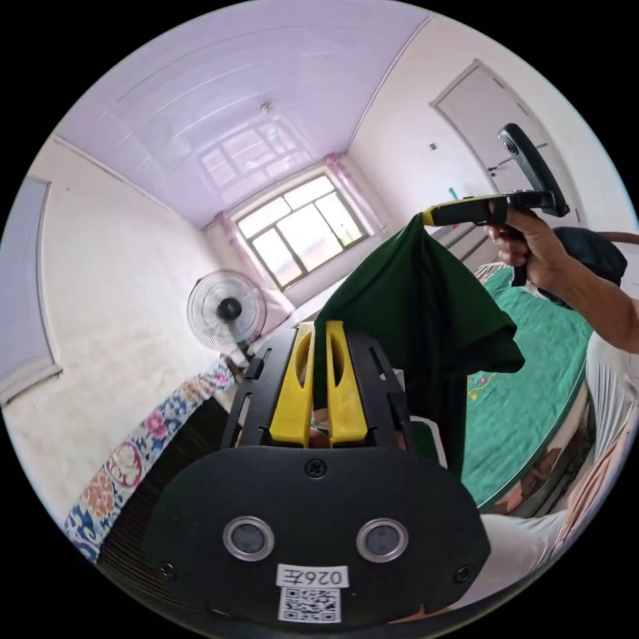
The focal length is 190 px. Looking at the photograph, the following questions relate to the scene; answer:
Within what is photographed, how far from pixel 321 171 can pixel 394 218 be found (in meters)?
1.893

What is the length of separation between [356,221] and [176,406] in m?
4.144

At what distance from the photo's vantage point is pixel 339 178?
10.667 ft

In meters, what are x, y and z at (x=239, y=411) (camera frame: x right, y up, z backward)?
(-0.034, -0.036, -0.068)

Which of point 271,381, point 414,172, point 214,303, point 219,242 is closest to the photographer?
point 271,381

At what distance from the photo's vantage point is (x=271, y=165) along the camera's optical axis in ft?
8.458

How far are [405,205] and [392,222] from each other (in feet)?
1.609

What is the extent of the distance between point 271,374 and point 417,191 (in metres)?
3.922

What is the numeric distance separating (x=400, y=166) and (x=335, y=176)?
1.427 meters

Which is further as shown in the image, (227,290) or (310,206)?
(310,206)

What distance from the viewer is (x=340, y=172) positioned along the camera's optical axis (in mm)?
3138

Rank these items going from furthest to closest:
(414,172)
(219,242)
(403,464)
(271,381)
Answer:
1. (219,242)
2. (414,172)
3. (271,381)
4. (403,464)

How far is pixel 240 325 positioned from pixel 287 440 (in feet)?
3.778

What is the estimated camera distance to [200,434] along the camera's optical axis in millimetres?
679

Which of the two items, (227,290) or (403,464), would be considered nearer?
(403,464)

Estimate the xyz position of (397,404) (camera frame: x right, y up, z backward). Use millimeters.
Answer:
(32, -34, -72)

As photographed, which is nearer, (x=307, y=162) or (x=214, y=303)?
(x=214, y=303)

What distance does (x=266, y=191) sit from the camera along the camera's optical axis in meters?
3.199

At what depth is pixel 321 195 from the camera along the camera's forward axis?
3.437 meters

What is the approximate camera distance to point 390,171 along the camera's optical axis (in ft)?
9.093

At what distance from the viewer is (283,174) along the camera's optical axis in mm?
3007

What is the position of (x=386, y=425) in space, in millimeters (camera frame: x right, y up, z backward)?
(25, -39, -64)

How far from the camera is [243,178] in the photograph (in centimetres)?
250.0
